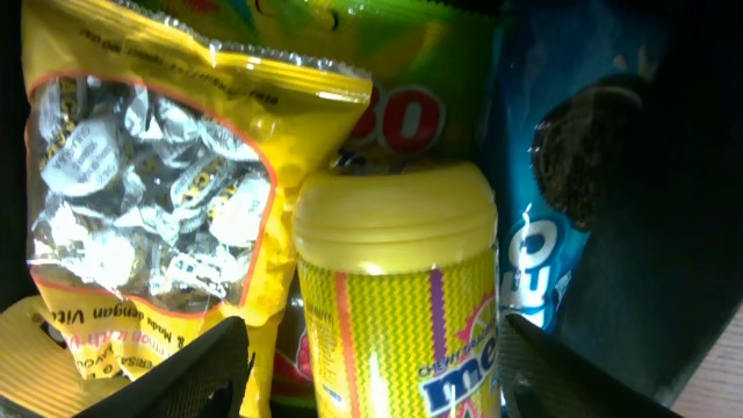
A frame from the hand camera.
**Question:** After swapping the yellow packet at column 187, row 123 with the blue Oreo biscuit packet at column 582, row 47, is the blue Oreo biscuit packet at column 582, row 47 on the left or right side of the yellow packet at column 187, row 123, as seen by the camera?
A) right
B) left
**Answer:** B

**Question:** If the camera image is displayed rotated a half-turn, which side, left or right, would the blue Oreo biscuit packet at column 582, row 47 be on relative to the yellow packet at column 187, row 123?
A) right
B) left
**Answer:** B

